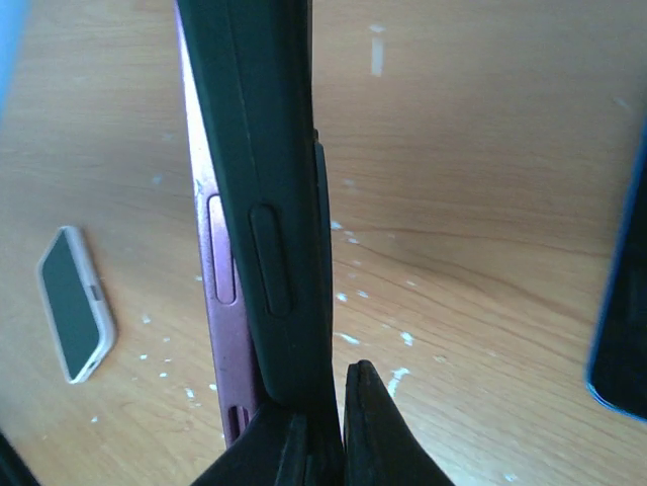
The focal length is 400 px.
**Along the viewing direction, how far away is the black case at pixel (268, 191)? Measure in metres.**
approx. 0.050 meters

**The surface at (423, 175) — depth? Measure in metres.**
approx. 0.216 meters

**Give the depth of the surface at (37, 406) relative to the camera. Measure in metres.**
approx. 0.414 meters

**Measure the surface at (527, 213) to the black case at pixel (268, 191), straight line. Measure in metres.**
approx. 0.170 meters

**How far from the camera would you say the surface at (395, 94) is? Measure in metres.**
approx. 0.231 meters

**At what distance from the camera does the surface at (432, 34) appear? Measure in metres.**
approx. 0.223 meters

